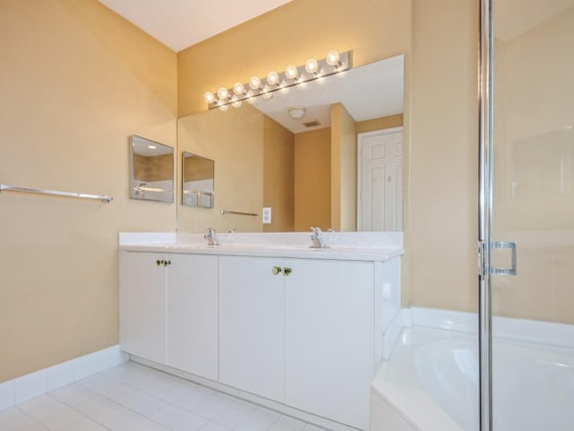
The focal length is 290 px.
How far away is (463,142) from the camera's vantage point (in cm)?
153

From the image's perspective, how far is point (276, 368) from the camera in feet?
4.59

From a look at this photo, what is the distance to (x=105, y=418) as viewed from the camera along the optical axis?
1.41m

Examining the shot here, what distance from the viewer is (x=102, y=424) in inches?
53.6

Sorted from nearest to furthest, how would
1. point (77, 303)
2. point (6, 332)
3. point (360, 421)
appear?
point (360, 421)
point (6, 332)
point (77, 303)

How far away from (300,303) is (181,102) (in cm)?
198

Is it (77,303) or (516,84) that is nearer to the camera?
(516,84)

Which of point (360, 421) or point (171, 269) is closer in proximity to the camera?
point (360, 421)

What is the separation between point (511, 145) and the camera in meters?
1.37

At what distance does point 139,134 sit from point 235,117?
0.72 meters

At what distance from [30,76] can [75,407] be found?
5.88 ft

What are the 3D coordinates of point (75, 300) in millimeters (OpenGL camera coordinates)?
(-1302, -525, -1761)

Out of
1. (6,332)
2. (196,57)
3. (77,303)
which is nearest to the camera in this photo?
(6,332)

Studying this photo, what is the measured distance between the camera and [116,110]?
198cm

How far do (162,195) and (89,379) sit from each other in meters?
1.29

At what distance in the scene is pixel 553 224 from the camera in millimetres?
1298

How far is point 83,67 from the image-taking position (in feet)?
5.92

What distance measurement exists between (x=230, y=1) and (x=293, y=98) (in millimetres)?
762

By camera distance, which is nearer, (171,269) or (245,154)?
(171,269)

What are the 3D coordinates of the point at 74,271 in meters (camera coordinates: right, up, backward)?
(-1.31, -0.34, -1.76)

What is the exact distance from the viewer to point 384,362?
119cm

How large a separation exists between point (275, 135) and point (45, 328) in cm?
181

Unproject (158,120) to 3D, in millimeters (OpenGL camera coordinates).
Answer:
(-1017, 745, -2277)
